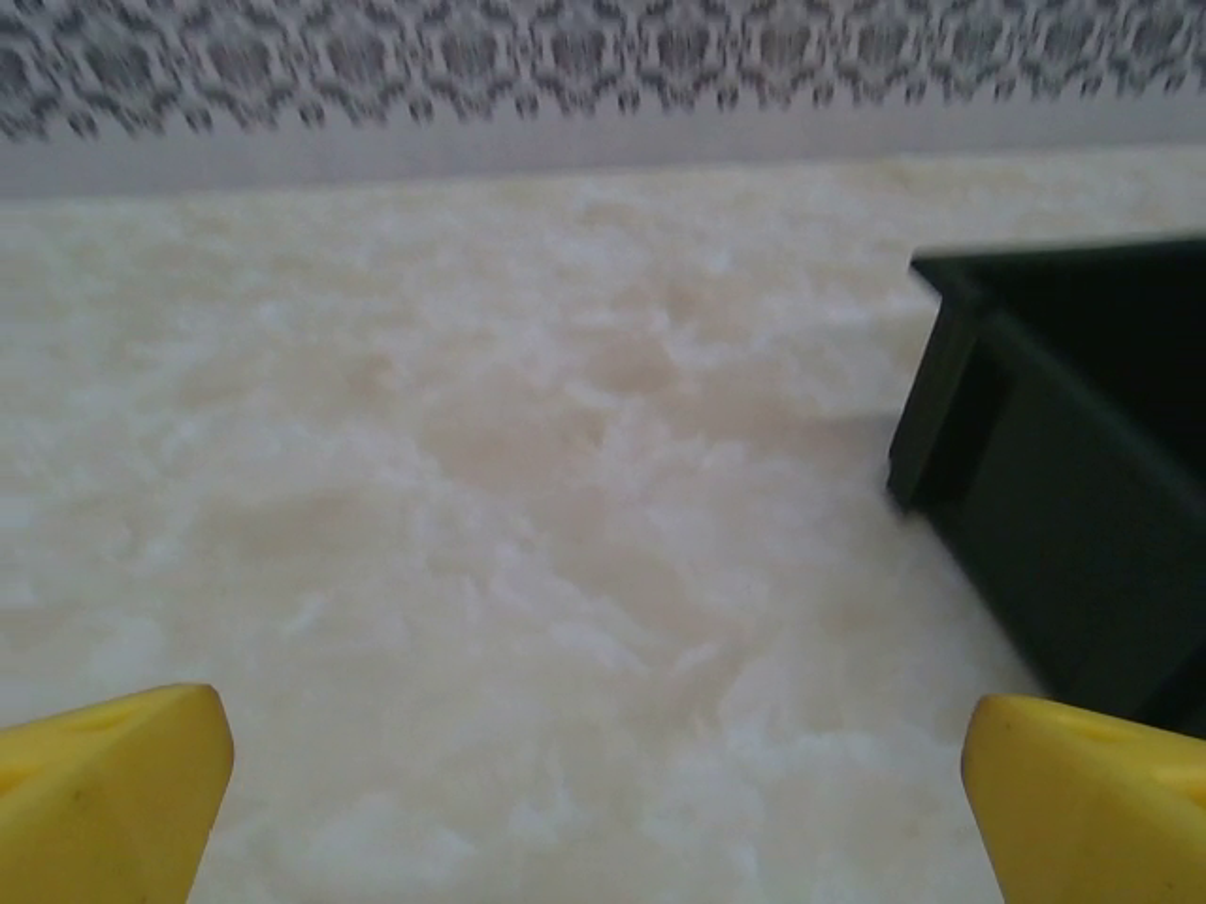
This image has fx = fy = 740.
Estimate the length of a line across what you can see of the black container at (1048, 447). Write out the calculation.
Real span ≈ 12.9 cm
Edges: (1046, 251), (1046, 684)
Apparent span = 684 − 251 = 433 px
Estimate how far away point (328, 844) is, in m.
0.176
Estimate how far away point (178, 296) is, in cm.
35.1
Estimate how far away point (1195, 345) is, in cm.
25.6
